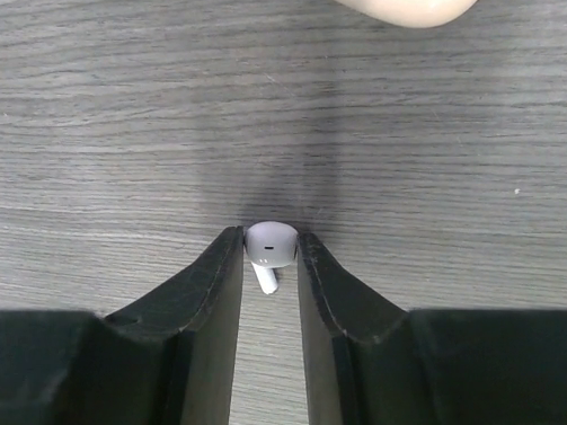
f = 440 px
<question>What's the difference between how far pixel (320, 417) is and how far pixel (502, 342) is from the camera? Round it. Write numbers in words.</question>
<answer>five centimetres</answer>
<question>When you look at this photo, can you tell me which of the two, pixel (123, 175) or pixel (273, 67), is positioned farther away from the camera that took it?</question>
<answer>pixel (123, 175)</answer>
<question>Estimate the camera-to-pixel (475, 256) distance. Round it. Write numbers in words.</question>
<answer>fourteen centimetres</answer>
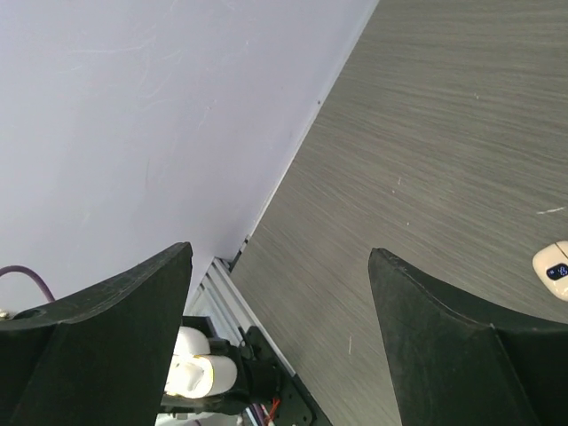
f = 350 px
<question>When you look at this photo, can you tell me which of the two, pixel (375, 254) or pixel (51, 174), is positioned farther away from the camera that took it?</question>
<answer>pixel (51, 174)</answer>
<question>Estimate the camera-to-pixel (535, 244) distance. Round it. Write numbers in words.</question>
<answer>thirty-six centimetres</answer>
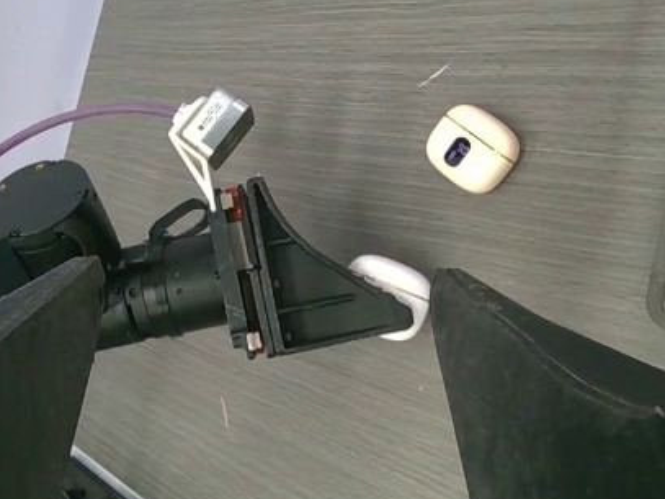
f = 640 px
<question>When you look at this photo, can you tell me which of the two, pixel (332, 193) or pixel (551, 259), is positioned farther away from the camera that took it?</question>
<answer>pixel (332, 193)</answer>
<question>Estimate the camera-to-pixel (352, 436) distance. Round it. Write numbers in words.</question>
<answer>forty-three centimetres</answer>
